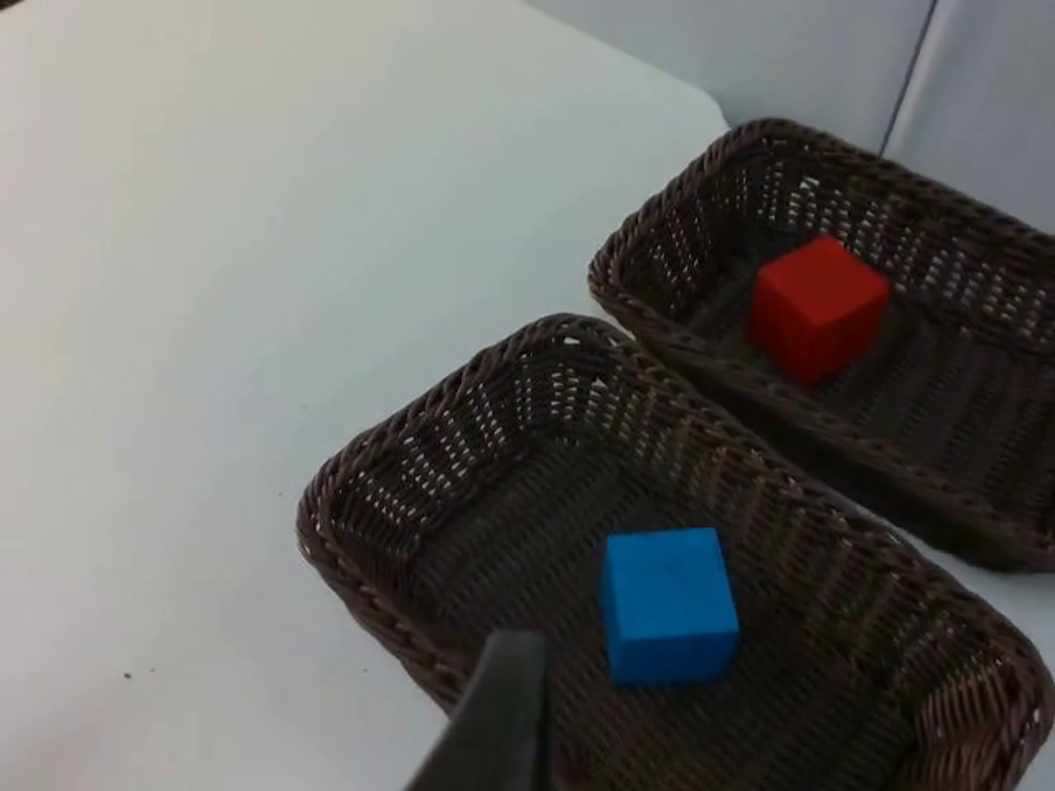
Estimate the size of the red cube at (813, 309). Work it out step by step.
Physical span ≈ 6.6 cm
Edges: (770, 356), (859, 261)
Apparent span = √((859 - 770)² + (356 - 261)²) = 130 px
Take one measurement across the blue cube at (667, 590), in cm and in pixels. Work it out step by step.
Physical span ≈ 7.0 cm
Edges: (661, 530), (677, 684)
Apparent span = √((677 - 661)² + (684 - 530)²) = 155 px
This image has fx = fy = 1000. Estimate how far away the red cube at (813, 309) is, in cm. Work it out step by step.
Depth = focal length × physical span / apparent span = 1000 × 6.6 / 130 = 50.8 cm
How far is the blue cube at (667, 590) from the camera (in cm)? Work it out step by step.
Depth = focal length × physical span / apparent span = 1000 × 7.0 / 155 = 45.2 cm
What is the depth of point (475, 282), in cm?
62.3
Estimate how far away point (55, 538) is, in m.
0.51
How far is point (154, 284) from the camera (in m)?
0.62
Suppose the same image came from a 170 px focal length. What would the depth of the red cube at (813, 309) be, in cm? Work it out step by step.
Depth = focal length × physical span / apparent span = 170 × 6.6 / 130 = 8.6 cm
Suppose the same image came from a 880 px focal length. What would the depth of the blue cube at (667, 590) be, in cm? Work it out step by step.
Depth = focal length × physical span / apparent span = 880 × 7.0 / 155 = 39.7 cm
